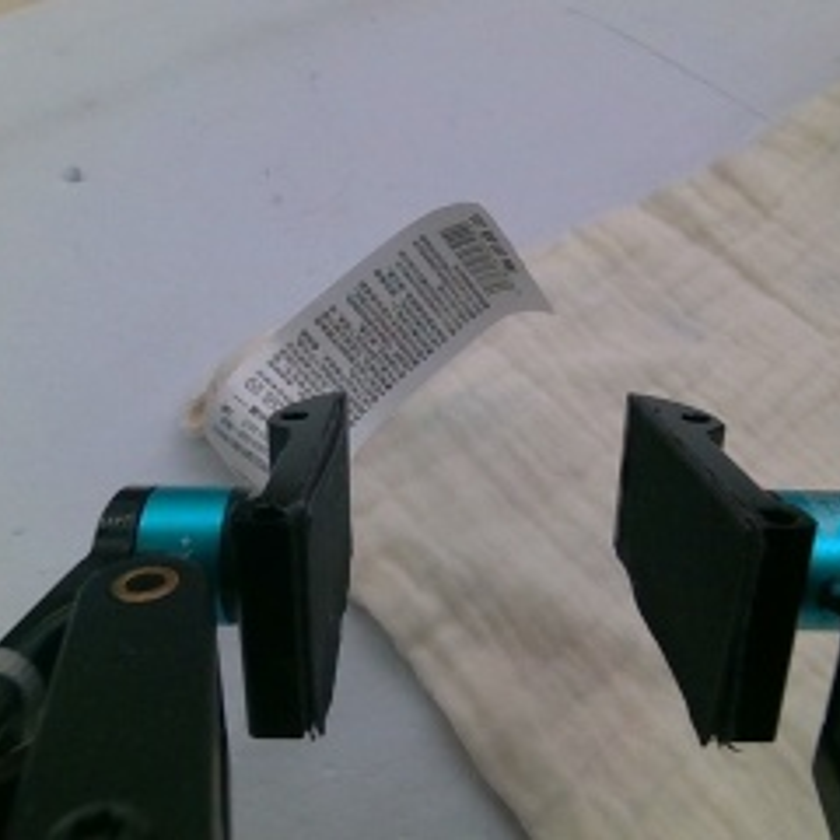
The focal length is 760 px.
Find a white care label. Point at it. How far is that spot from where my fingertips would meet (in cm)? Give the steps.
Where the fingertips would meet: pixel (478, 470), depth ≈ 11.4 cm
White care label: pixel (386, 323), depth ≈ 15.8 cm
Forward = object depth - fingertip depth = 15.8 - 11.4 = 4.4 cm
Right of the fingertips ≈ -1.5 cm
Down from the fingertips ≈ -2.8 cm
Total distance = √(forward² + right² + down²) = √(4.4² + (-1.5)² + (-2.8)²) = 5.4 cm
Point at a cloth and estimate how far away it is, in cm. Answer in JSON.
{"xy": [726, 351], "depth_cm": 19.3}
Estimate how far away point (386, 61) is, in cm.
25.8
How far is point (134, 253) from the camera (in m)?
0.200
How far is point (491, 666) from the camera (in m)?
0.145
